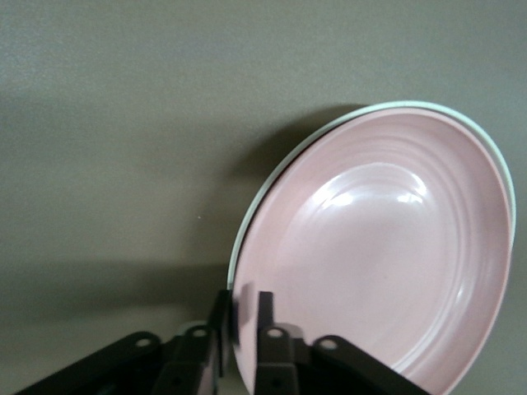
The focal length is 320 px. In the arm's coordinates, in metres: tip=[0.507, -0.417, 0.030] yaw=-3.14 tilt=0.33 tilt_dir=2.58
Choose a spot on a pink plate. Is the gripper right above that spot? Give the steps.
Pink plate: at (377, 234)
Where the gripper would land: (246, 321)
Offset right in the picture ≈ 0.073 m
Offset up in the picture ≈ 0.040 m
Picture right, in the arm's axes = (cos(yaw), sin(yaw)) = (cos(-3.14), sin(-3.14)) = (-1.000, -0.002)
Picture up, in the arm's axes = (-sin(yaw), cos(yaw)) = (0.002, -1.000)
Move = offset right * picture right + offset up * picture up = 0.073 * (-1.000, -0.002) + 0.040 * (0.002, -1.000) = (-0.073, -0.040) m
Target = tip + move = (0.507, -0.417) + (-0.073, -0.040) = (0.434, -0.457) m
Distance to move = sqrt((-0.073)^2 + (-0.040)^2) = 0.083 m
Lined up (within 0.02 m)? 0.083 >= 0.02, so no
